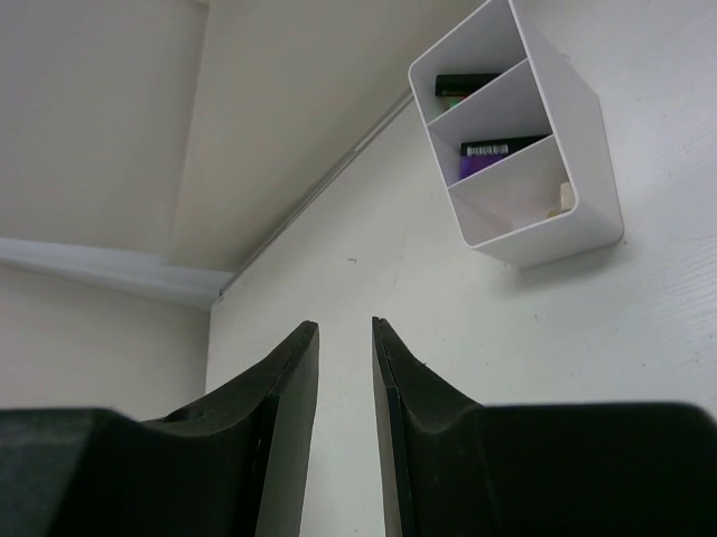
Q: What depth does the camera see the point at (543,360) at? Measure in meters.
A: 0.349
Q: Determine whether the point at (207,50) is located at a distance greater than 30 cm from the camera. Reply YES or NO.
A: YES.
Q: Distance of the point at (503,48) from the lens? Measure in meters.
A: 0.335
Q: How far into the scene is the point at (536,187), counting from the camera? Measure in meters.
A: 0.335
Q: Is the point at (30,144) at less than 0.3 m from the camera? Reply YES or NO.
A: NO.
